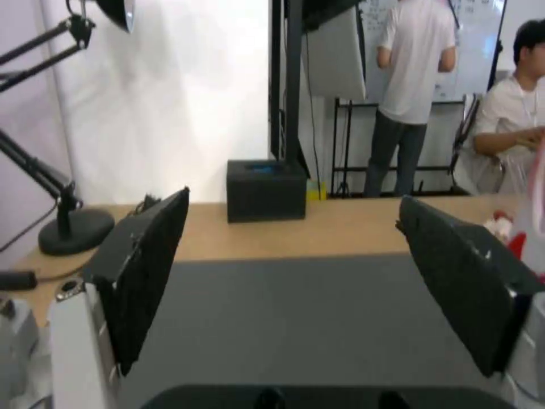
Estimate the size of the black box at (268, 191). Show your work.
Physical size ≈ 19.4 cm
Edge pixels: (227, 191), (305, 191)
Size in the image = 305 − 227 = 78 px
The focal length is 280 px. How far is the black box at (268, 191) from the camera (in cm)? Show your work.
Distance = focal length × physical size / size in the image = 280 × 19.4 / 78 = 69.6 cm
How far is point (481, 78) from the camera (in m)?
2.86
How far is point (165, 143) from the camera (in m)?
0.76
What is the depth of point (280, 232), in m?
0.66
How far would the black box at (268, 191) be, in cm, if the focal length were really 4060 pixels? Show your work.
Distance = focal length × physical size / size in the image = 4060 × 19.4 / 78 = 1009.8 cm
